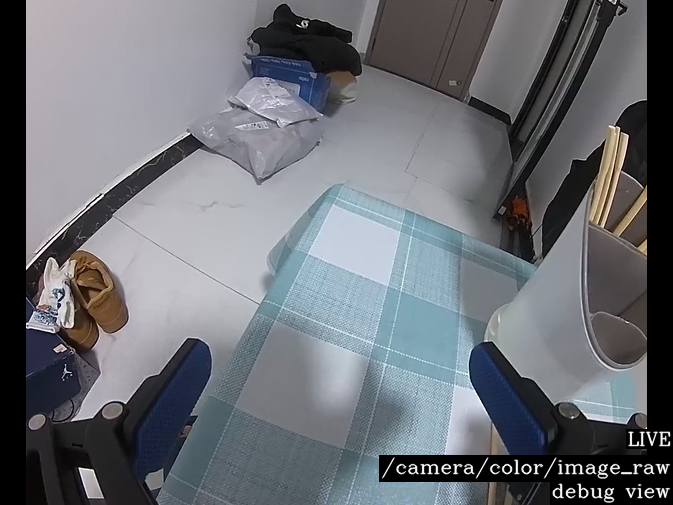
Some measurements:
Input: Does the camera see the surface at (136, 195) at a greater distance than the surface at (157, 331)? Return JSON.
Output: {"estimate": true}
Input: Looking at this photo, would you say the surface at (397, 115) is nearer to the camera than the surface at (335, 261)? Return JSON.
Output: {"estimate": false}
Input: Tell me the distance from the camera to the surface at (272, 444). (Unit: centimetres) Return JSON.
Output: {"estimate_cm": 16.4}
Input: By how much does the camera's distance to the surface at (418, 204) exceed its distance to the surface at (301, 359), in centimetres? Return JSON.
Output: {"estimate_cm": 86.8}
